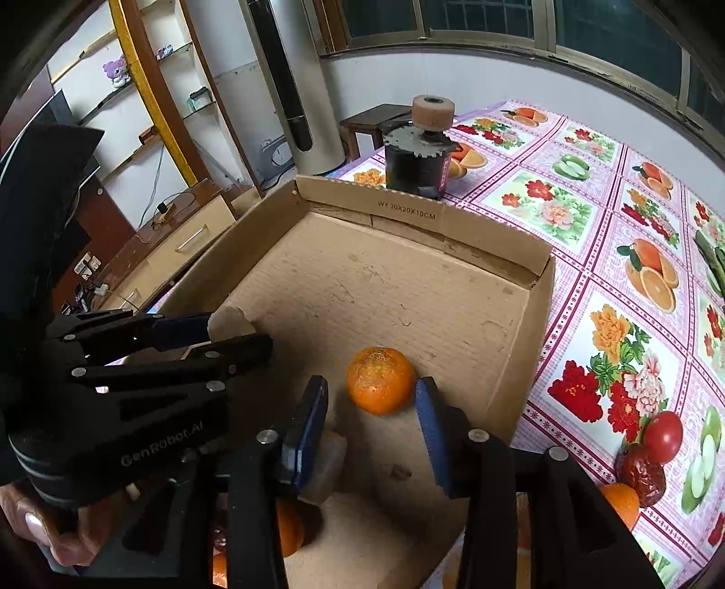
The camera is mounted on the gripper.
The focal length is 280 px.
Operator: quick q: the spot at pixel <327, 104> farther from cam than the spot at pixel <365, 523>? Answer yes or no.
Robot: Yes
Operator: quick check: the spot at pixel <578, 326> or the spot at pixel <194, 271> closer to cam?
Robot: The spot at pixel <578, 326>, by the look of it.
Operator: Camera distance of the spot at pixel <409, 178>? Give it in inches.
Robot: Its depth is about 8.3 inches.
